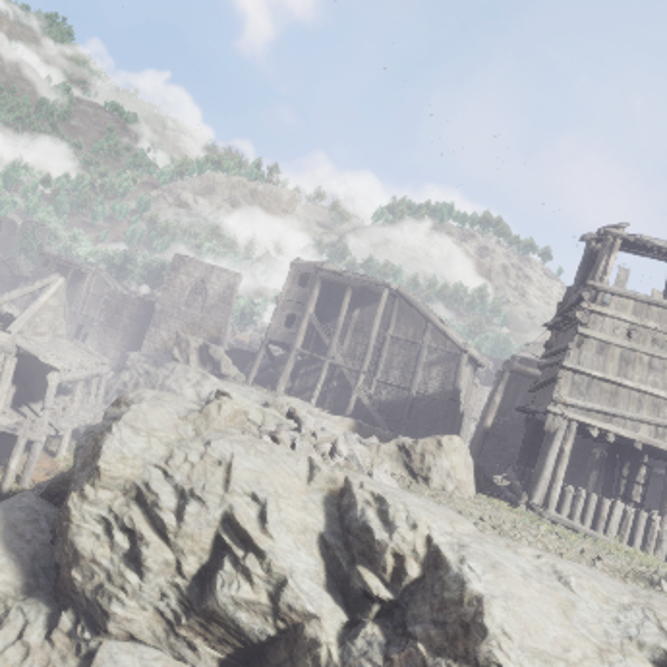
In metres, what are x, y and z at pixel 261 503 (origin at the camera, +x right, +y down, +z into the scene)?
(-1.44, 3.18, 11.98)

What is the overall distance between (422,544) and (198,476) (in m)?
4.39

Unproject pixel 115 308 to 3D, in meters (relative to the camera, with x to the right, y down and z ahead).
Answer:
(-19.23, -2.20, 51.91)

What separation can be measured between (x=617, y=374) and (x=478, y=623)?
10.7m

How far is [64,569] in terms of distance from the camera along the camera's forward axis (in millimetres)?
11861

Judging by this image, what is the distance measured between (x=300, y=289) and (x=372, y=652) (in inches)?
1235

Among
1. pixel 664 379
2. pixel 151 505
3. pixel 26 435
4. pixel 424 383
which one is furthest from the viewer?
pixel 424 383

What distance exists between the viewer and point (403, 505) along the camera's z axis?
12040mm

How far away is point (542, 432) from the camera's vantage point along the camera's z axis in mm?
21517

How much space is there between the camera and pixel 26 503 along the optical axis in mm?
14475

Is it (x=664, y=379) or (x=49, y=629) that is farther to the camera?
(x=664, y=379)

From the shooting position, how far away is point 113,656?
11.1m

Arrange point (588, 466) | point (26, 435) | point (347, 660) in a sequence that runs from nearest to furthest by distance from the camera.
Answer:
point (347, 660) < point (26, 435) < point (588, 466)

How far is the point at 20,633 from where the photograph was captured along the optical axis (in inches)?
455

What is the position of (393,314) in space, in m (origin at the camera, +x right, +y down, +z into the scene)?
(3.51, -1.34, 40.05)

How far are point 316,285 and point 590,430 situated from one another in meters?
24.0

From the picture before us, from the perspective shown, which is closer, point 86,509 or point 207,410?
point 86,509

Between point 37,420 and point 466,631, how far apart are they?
1936 cm

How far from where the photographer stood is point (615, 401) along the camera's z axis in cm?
1820

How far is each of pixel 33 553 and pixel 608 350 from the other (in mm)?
15545

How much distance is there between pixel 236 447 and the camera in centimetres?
1304

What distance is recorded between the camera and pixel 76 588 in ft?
38.0

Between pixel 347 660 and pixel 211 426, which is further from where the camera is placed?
pixel 211 426
